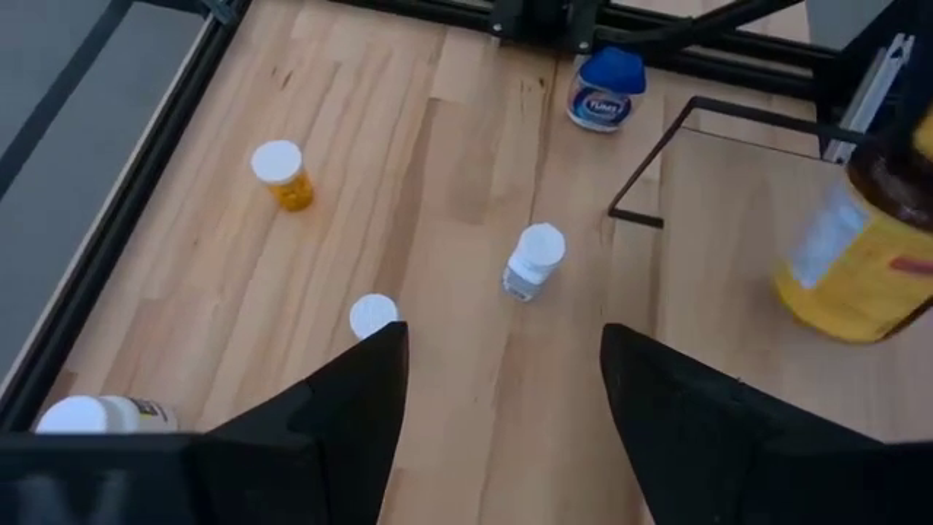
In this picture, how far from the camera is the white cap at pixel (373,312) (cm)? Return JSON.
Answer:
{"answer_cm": 37.9}
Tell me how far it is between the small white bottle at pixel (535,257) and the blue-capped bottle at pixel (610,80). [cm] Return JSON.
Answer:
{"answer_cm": 21.8}
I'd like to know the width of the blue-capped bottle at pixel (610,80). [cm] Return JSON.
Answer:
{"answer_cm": 6.5}
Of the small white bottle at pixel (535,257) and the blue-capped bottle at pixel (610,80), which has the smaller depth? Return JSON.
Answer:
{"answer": "small white bottle"}
